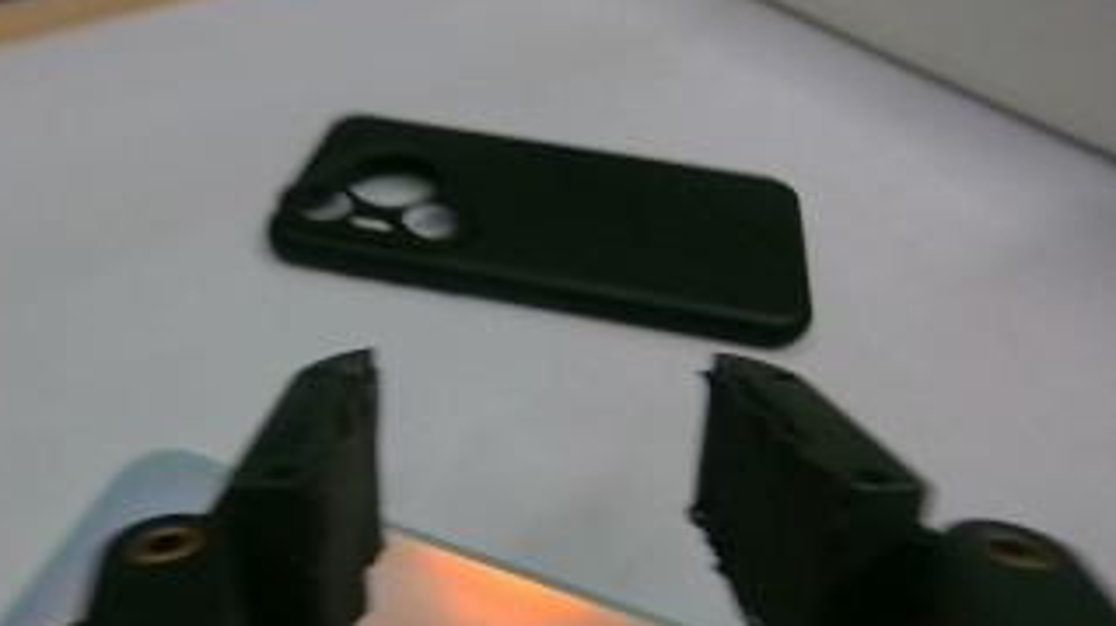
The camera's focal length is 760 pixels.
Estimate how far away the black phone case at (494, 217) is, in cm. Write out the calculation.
Real size ≈ 16.1 cm
Edge pixels: (295, 184), (806, 269)
Size in pixels = √((806 − 295)² + (269 − 184)²) = 518 px
Depth = focal length × real size / size in pixels = 760 × 16.1 / 518 = 23.6 cm
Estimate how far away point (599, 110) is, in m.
0.30
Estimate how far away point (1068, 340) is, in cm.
22.7
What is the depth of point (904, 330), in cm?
22.6
